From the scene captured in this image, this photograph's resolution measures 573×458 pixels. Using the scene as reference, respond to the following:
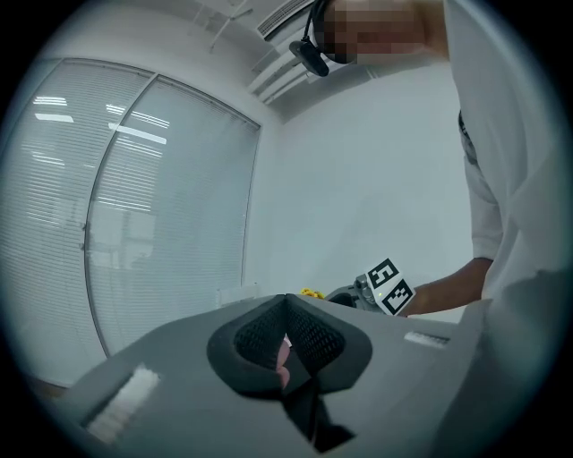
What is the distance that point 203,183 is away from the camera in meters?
0.747

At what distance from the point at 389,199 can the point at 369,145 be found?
0.362 meters

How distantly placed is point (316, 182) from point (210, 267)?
0.896 m

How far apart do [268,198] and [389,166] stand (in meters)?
0.862

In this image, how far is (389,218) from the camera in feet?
1.913

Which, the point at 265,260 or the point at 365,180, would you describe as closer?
the point at 365,180

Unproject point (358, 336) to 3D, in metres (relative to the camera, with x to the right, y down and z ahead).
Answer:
(0.034, 0.052, 0.049)

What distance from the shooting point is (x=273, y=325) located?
84 mm

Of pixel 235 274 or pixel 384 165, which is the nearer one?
pixel 384 165

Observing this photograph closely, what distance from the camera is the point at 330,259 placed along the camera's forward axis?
0.761 metres

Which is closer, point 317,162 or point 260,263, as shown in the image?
point 317,162

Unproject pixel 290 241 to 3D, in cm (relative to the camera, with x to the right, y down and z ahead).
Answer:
(2.9, 9.9, 95.3)

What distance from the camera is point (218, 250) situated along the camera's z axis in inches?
33.04

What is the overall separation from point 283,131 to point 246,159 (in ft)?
1.625

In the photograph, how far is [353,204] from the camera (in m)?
0.711

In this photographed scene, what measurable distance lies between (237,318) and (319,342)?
0.049 meters

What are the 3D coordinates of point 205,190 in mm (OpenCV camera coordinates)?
(-508, -227, 760)

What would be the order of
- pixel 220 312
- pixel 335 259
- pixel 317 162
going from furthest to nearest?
pixel 317 162 → pixel 335 259 → pixel 220 312

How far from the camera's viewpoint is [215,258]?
821mm

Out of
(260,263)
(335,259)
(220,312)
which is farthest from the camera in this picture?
(260,263)

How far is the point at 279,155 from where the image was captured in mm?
1098

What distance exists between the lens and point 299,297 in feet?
0.323

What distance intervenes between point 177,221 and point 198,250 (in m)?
0.212
